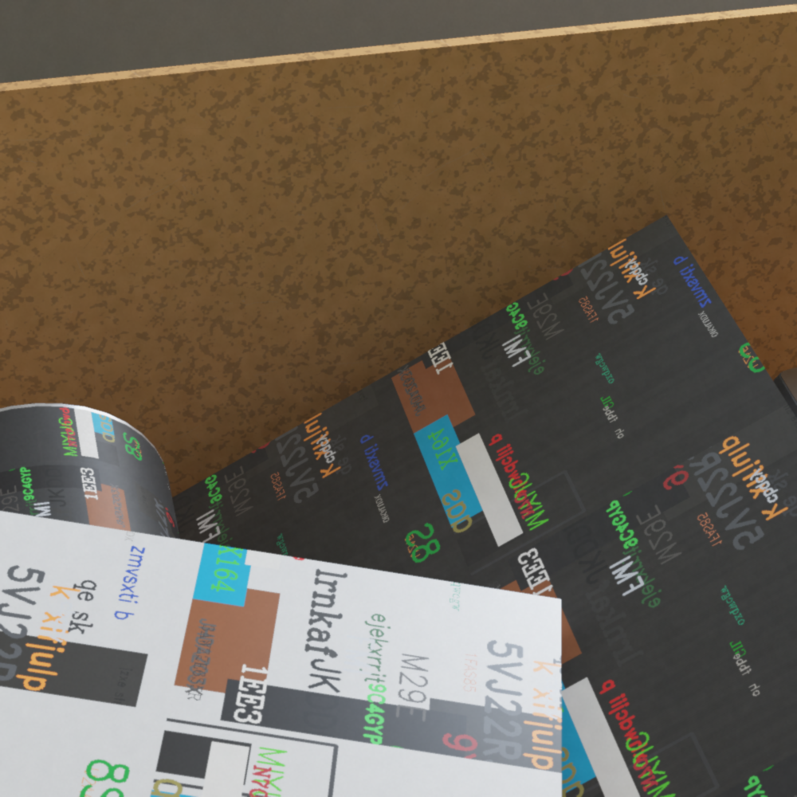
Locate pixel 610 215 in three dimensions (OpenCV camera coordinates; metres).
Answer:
(0.059, -0.051, 0.641)

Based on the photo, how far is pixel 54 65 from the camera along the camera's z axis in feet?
3.34

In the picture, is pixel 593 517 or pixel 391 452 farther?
pixel 391 452

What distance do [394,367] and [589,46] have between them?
0.357 feet

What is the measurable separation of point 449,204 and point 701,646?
179 millimetres

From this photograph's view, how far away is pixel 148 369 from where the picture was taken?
2.083 feet

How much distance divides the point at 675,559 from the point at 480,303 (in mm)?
154

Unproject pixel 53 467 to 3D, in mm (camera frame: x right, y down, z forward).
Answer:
(-78, 16, 520)

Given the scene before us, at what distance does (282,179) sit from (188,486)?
4.01 inches

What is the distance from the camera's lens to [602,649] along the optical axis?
50.5 centimetres

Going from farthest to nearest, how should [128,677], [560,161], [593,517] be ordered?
[560,161]
[593,517]
[128,677]

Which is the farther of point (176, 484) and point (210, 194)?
point (176, 484)

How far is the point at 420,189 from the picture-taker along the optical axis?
0.62 metres

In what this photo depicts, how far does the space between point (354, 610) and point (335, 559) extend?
0.255 ft

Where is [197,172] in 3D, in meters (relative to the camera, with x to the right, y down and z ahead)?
(-0.053, -0.059, 0.603)

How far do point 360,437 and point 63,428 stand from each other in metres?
0.10

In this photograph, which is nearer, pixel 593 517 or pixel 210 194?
pixel 593 517

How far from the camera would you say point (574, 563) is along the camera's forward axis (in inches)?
20.77

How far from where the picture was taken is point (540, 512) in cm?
54.4

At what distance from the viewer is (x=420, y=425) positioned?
58.8cm

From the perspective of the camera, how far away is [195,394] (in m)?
0.64

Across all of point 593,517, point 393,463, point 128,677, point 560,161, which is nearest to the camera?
point 128,677

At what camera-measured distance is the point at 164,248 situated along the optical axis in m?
0.61
